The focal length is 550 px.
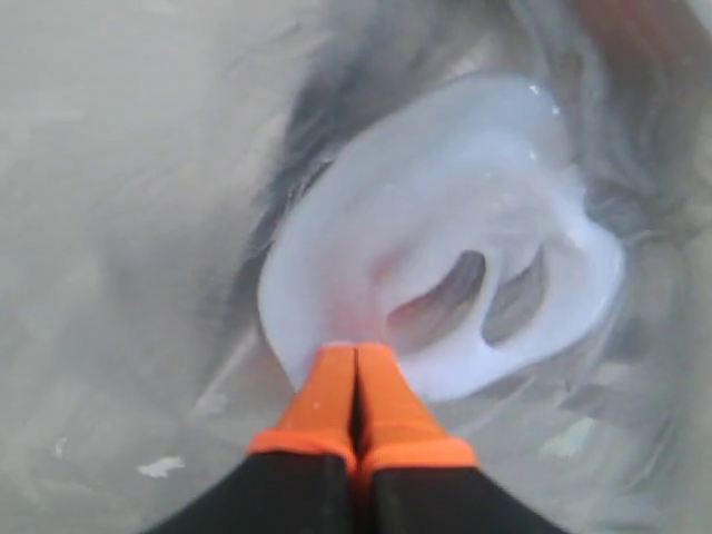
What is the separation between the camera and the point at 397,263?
117 millimetres

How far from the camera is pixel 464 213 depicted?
0.369 ft

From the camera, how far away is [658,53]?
0.317 ft

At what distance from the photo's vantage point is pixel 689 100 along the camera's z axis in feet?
0.325

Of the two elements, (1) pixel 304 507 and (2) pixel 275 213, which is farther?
(2) pixel 275 213

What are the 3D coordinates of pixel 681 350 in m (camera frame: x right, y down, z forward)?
(0.072, 0.024, 0.122)

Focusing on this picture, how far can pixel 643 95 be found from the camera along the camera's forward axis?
3.99 inches

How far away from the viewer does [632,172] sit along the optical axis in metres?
0.109

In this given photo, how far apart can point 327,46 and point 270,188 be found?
29mm

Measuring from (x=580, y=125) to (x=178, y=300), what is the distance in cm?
8.8

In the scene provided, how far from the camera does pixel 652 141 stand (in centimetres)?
10.5

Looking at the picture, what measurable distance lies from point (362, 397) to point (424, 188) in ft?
0.140

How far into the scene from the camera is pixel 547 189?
0.360 ft

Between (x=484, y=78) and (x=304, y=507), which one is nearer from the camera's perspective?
(x=304, y=507)

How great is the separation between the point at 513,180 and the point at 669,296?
43 millimetres

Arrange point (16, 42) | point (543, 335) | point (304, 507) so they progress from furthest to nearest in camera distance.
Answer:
point (543, 335) > point (16, 42) > point (304, 507)

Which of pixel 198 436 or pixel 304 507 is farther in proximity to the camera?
pixel 198 436

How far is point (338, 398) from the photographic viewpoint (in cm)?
9.2

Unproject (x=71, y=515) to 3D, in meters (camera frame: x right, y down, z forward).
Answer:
(-0.066, 0.064, 0.130)

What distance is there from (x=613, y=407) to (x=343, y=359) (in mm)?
68

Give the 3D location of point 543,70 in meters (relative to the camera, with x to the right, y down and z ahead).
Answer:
(0.035, -0.032, 0.102)

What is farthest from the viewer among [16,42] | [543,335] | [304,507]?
[543,335]

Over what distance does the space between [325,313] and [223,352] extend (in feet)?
0.079
